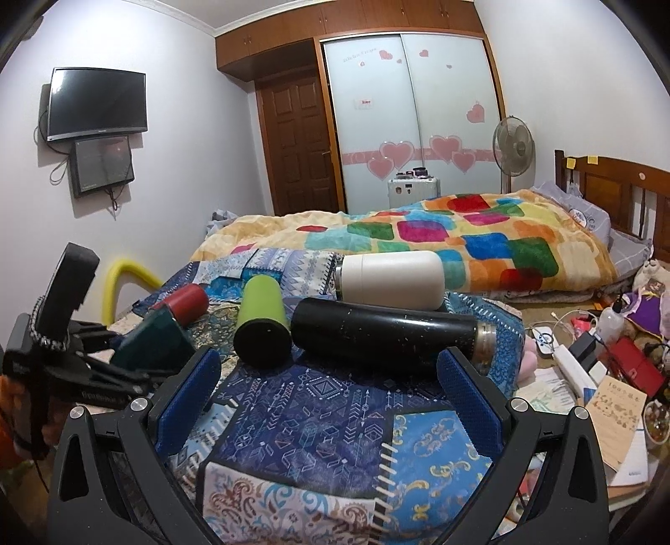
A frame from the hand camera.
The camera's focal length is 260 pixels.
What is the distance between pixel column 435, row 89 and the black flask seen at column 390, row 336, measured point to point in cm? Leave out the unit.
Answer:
227
